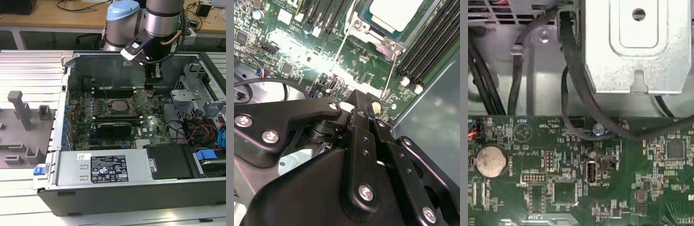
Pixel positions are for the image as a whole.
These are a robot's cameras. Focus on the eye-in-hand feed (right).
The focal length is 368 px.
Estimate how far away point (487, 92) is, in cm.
25.7
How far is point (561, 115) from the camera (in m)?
0.26
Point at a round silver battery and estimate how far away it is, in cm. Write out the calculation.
Location: (491, 157)
Edge pixels: (479, 172), (501, 150)
Apparent size = √((501 - 479)² + (172 - 150)²) = 31 px
Physical size ≈ 2.1 cm
Distance from the camera = focal length × physical size / apparent size = 368 × 2.1 / 31 = 24.9 cm
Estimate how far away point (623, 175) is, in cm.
24.7
